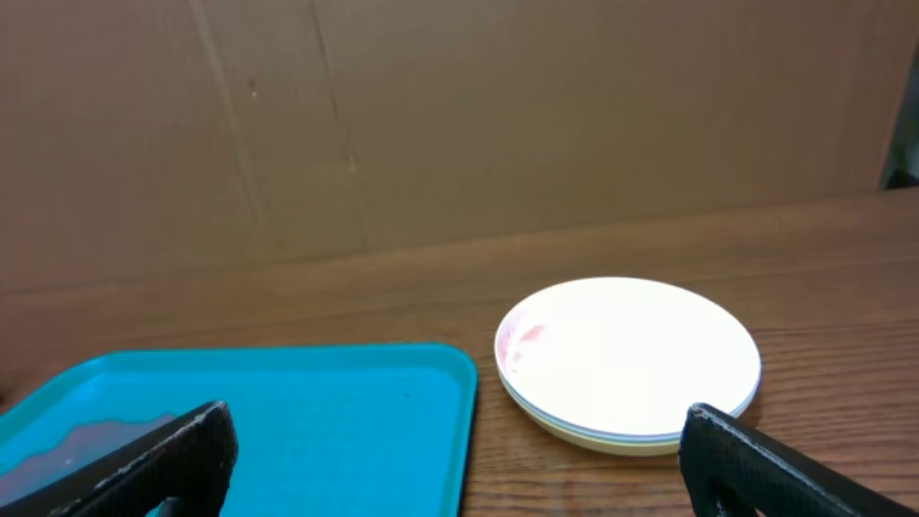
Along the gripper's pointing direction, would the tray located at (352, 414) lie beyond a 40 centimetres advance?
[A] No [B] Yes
A
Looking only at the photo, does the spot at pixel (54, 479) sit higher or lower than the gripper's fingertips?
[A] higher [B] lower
B
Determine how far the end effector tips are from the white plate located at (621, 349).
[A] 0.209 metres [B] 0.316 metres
B
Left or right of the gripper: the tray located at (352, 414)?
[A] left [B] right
A
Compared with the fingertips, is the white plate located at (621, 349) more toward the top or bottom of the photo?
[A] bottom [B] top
B
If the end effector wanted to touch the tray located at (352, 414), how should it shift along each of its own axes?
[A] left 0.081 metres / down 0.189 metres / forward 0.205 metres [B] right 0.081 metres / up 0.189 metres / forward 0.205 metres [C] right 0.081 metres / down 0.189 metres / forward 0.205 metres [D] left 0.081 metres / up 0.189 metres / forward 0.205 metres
A
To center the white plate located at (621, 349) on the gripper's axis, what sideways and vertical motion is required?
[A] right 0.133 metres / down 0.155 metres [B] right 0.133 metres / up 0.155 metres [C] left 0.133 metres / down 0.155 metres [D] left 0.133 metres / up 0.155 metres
A
